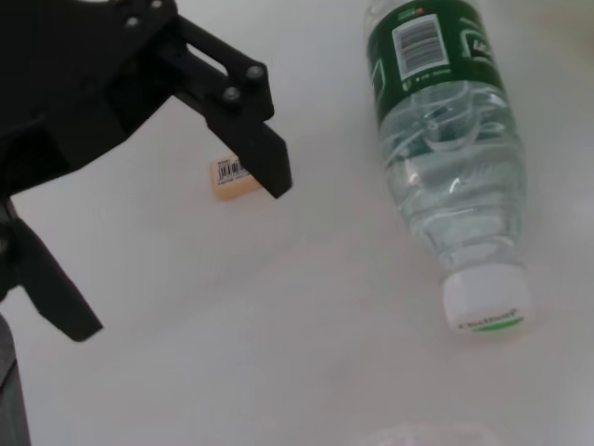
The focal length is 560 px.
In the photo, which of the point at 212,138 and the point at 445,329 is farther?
the point at 212,138

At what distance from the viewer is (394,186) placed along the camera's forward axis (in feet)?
0.814

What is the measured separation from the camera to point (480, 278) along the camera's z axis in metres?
0.209

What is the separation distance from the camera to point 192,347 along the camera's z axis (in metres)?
0.278

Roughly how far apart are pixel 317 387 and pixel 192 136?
177mm

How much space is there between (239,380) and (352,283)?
7.0 cm

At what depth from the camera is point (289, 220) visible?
299 mm

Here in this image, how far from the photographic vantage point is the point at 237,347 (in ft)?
0.891

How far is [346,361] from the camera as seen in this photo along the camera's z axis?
0.832ft

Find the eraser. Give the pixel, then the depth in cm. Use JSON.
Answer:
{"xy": [234, 177], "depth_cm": 30.6}

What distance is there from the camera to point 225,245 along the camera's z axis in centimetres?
30.2

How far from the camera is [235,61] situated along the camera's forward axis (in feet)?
0.524

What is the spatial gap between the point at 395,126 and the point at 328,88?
0.101 meters

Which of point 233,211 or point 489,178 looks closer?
point 489,178

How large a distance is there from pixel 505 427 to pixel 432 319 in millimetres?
52

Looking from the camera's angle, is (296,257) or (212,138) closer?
(296,257)

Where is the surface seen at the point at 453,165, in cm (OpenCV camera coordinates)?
(6.1, -2.4, 22.8)

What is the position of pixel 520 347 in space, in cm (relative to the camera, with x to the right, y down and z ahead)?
(9.1, 5.2, 23.7)
